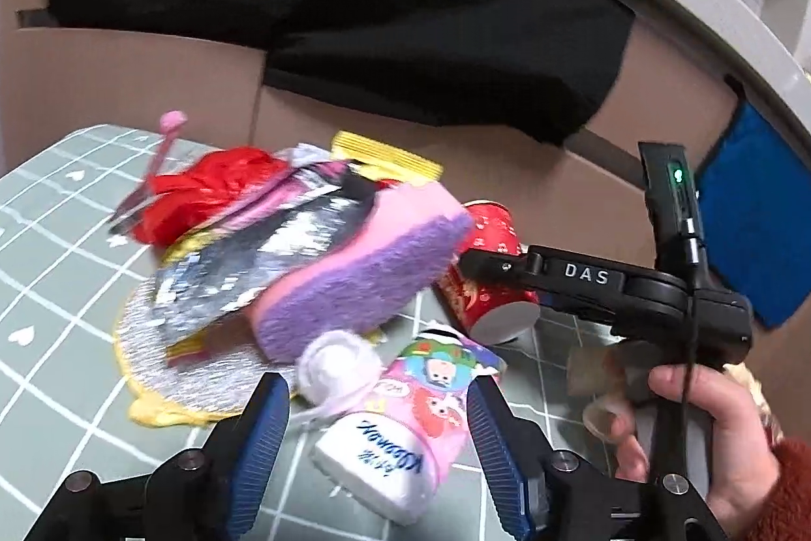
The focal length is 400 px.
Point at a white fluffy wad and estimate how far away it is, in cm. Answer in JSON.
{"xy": [339, 365], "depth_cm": 15.3}
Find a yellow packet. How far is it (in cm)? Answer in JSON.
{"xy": [385, 156], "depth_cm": 22.0}
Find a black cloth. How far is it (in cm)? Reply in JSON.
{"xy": [375, 6], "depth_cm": 27.4}
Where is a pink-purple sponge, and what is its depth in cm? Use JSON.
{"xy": [362, 267], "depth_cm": 15.4}
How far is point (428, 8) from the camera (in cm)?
27.1
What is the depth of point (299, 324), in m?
0.15
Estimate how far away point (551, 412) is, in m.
0.23
